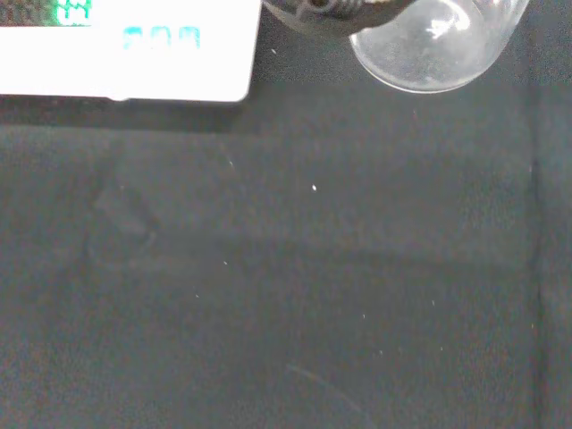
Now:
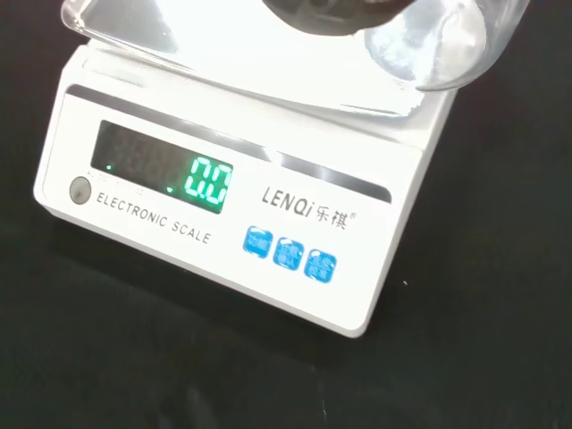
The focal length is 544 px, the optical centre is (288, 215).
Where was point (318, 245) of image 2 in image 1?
[182, 24]
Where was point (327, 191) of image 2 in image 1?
out of view
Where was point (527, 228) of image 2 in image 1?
out of view
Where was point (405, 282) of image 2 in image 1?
[272, 52]
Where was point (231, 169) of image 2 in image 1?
out of view
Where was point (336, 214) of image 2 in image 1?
out of view
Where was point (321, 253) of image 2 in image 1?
[186, 30]
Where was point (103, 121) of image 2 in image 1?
out of view
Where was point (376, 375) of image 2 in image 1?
[265, 124]
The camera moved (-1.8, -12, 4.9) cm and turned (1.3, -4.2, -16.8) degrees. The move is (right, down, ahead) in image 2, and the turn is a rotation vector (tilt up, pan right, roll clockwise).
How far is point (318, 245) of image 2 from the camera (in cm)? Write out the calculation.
Match in image 1: (182, 24)
Lens distortion: small
With the camera's turn undone = (182, 24) rotated by (-1.3, 4.2, 16.8) degrees = (280, 23)
Disparity in y = 23 - 245 = -222 px
Pixels from centre = 23 - 215 = -192 px
Depth = (focal length * move down - pixels from centre * move ahead) / disparity = (544 * (-12) - (-192) * 4.9) / (-222) = (-6528 - (-940.8)) / (-222) = -5587.2 / (-222) = 25.2 cm
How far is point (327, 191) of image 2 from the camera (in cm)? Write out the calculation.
Match in image 1: out of view, so can't triangulate
Depth by eye ≈ 25.1 cm
